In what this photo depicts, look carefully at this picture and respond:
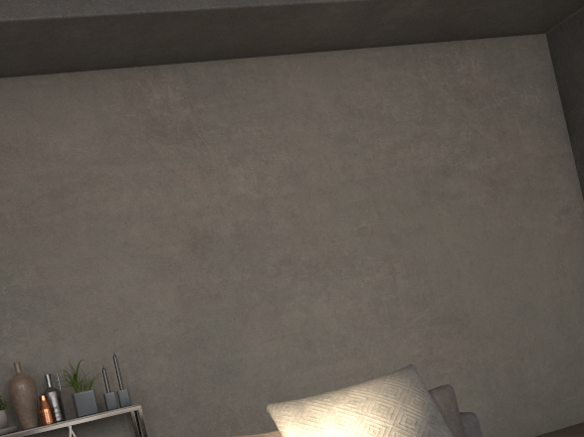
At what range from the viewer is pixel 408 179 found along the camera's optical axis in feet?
19.1

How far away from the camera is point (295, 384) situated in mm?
5267

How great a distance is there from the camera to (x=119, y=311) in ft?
16.5

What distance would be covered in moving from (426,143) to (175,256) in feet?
6.17

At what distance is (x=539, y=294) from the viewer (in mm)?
5973

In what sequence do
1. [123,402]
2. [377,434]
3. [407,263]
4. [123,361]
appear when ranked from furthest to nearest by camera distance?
[407,263]
[123,361]
[123,402]
[377,434]

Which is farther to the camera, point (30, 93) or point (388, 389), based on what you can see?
point (30, 93)

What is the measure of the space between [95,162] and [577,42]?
335 cm

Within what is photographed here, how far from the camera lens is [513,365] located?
19.0 feet

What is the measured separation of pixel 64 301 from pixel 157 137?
3.67ft

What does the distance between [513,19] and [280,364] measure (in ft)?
9.13

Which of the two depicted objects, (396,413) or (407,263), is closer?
(396,413)

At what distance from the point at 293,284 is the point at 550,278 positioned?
189 centimetres

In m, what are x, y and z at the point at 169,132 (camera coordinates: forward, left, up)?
(5.36, 0.72, 0.50)

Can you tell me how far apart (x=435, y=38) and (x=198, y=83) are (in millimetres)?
1659

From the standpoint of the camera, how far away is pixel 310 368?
5322 millimetres

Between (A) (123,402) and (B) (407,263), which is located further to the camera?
(B) (407,263)

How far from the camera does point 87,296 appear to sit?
4991 mm

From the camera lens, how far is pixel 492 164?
6.07m

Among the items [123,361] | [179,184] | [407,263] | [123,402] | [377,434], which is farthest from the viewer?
[407,263]

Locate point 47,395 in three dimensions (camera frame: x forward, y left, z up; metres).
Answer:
(4.69, 1.31, -0.95)

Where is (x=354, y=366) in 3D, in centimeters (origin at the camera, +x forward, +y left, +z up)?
(542, -39, -93)

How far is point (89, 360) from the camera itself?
4914mm
